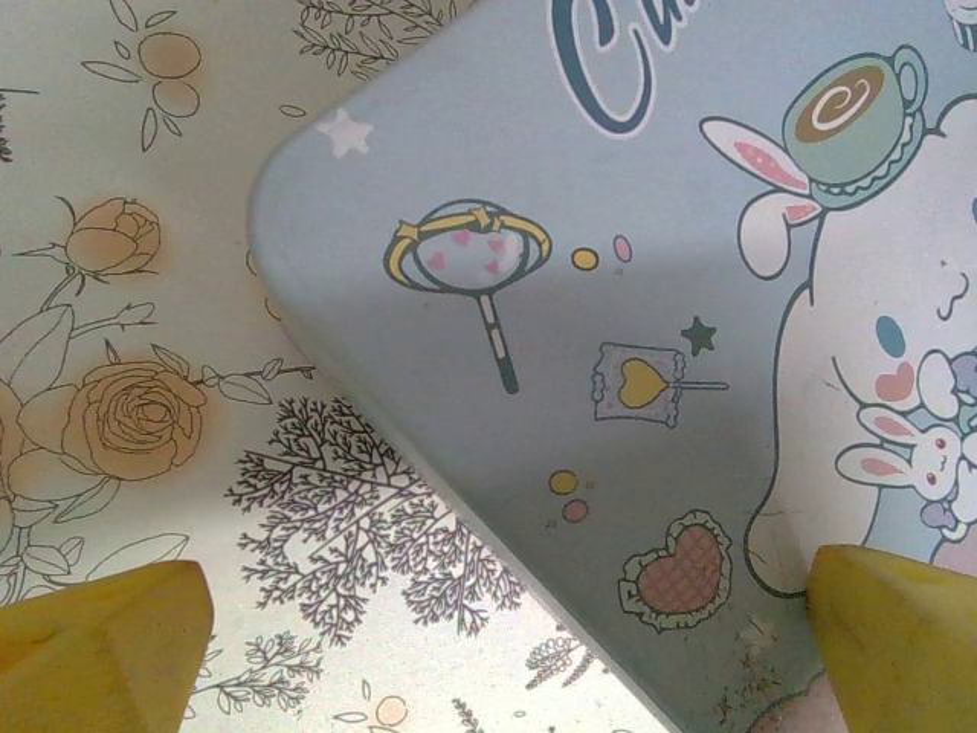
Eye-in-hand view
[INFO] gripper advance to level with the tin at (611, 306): 9 millimetres
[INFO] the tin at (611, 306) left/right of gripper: Right
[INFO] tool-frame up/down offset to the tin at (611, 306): Up 43 millimetres
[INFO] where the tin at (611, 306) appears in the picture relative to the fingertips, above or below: Above
